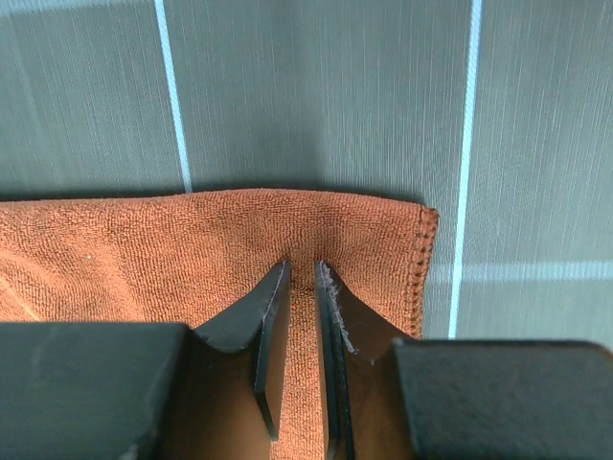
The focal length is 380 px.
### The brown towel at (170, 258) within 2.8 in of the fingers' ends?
yep

